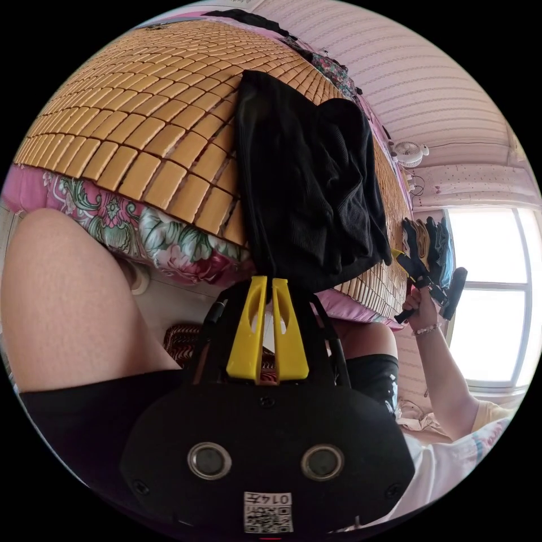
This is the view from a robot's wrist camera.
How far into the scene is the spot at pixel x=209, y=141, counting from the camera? 4.5 in.
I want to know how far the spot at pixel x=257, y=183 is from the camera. 5.8 in.
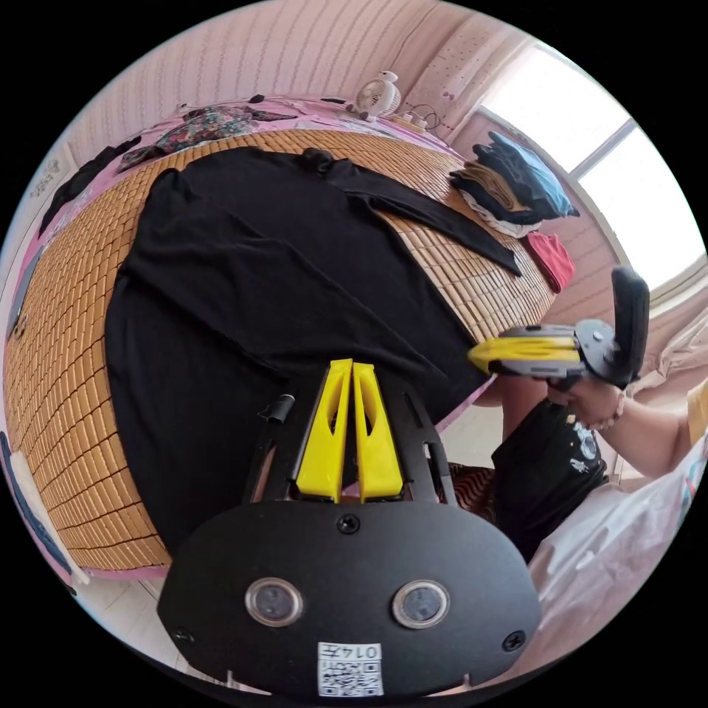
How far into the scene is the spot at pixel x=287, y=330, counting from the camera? 8.8 in.
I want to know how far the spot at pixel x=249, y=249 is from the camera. 9.3 in.
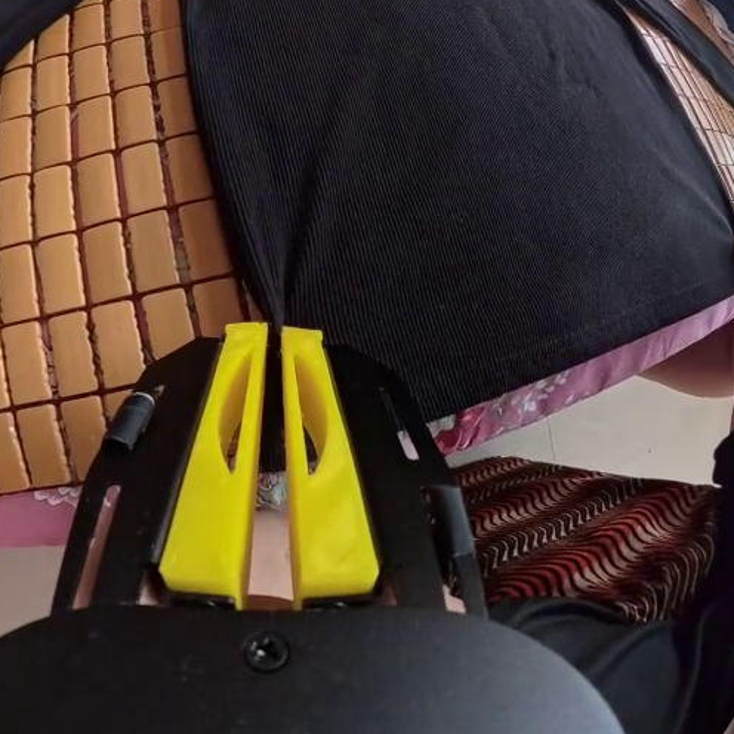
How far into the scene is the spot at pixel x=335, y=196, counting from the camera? 8.0 in.
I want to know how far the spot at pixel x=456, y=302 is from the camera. 8.6 in.
